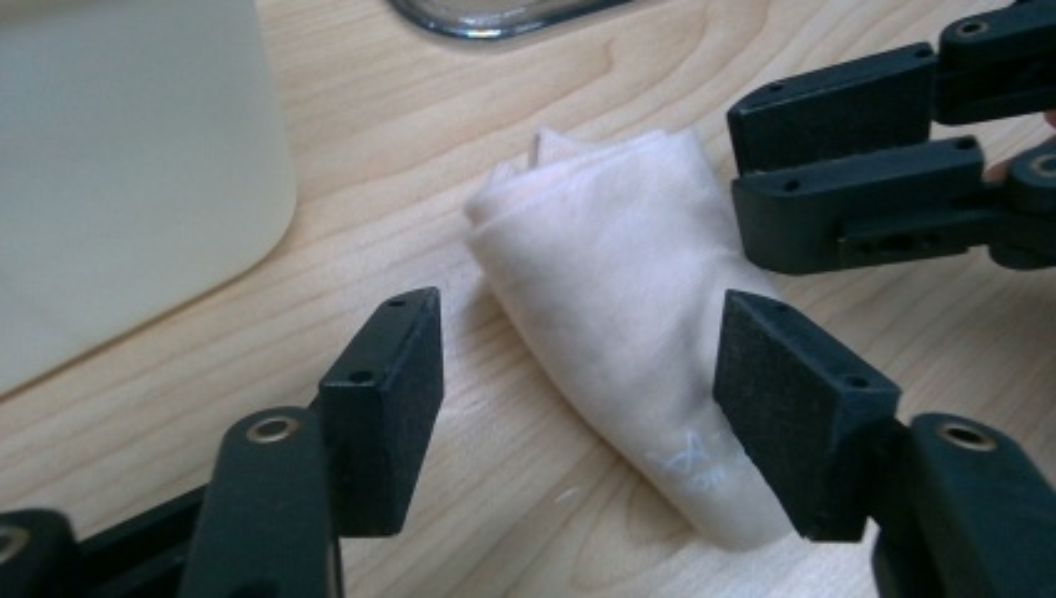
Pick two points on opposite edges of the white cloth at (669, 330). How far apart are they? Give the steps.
Real size ≈ 4.9 cm
Edge pixels: (562, 388), (766, 278)
Size in the image = √((766 − 562)² + (388 − 278)²) = 232 px
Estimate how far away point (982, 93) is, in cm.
11.3
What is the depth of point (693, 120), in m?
0.18
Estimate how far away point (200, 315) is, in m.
0.12
